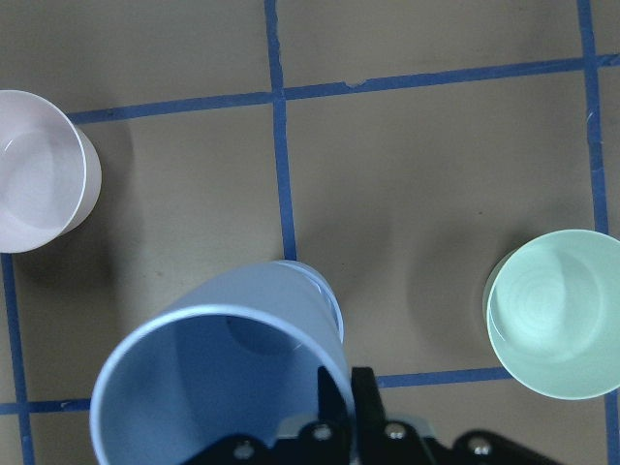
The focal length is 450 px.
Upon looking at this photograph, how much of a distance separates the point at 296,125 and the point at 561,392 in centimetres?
27.7

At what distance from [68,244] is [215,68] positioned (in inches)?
7.43

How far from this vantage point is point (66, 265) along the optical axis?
0.373 meters

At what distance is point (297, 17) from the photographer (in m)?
0.358

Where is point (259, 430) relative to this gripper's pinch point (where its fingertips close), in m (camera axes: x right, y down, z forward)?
(-0.034, 0.026, 0.031)

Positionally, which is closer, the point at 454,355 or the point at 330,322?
the point at 330,322

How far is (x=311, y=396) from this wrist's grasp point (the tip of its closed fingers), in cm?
5.0

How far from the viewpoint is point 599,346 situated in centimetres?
34.6

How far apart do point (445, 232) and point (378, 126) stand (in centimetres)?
10.0

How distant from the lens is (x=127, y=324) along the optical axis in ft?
1.223

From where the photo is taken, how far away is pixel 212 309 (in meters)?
0.137

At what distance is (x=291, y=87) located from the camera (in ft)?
1.183

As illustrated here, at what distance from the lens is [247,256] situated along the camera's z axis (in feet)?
1.203

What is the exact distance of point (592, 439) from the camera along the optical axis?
35.9cm

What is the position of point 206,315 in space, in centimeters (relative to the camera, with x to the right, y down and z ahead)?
(-5.2, 4.1, 22.4)

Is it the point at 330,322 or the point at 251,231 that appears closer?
the point at 330,322

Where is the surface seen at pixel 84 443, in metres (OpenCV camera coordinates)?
(-0.192, 0.178, 0.379)

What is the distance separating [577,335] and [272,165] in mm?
276

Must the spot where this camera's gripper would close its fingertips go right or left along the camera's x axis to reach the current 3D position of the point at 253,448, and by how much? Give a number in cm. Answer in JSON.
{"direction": "left", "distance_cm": 2.5}

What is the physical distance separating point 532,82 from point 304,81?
7.02 inches

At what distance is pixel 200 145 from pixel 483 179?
22.8 centimetres

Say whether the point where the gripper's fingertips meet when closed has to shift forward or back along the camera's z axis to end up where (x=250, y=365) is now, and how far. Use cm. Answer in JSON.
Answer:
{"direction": "forward", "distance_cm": 7.1}

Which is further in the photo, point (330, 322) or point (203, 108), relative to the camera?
point (203, 108)

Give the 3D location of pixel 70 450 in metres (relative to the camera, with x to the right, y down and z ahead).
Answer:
(-0.205, 0.185, 0.380)

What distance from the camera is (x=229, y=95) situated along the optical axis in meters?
0.363
